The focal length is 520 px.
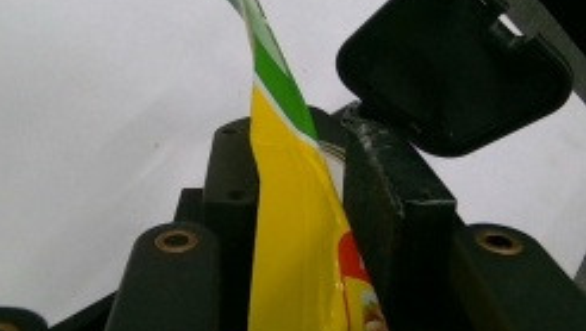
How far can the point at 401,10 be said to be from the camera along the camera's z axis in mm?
197

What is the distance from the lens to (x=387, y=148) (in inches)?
3.91

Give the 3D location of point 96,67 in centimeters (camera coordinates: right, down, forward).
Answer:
(-10.9, -5.4, 27.6)

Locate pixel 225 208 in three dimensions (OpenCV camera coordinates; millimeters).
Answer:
(-11, 7, 85)

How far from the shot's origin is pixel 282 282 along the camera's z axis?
0.257 ft

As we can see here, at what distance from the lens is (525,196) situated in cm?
39.2

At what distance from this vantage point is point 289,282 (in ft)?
0.258

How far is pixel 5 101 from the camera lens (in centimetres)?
25.1

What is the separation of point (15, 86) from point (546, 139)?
1.234 ft

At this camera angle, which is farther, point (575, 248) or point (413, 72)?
point (575, 248)

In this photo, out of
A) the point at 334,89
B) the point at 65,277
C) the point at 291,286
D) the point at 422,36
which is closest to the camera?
the point at 291,286

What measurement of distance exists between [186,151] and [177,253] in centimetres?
22.1

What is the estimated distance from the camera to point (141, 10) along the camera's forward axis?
295 mm

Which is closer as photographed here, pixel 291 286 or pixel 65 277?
pixel 291 286

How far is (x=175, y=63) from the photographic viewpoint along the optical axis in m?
0.296

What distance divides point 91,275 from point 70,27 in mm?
135

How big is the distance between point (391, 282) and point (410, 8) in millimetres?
138

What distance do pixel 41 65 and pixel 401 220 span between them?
0.244m

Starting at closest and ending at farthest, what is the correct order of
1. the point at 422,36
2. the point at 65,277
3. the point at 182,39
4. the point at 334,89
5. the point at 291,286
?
1. the point at 291,286
2. the point at 422,36
3. the point at 65,277
4. the point at 182,39
5. the point at 334,89

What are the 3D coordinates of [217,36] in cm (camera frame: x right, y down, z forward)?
(-4.7, -7.9, 31.4)

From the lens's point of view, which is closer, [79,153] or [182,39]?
[79,153]

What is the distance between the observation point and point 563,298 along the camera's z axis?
0.067 metres

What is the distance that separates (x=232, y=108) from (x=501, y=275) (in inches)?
9.80
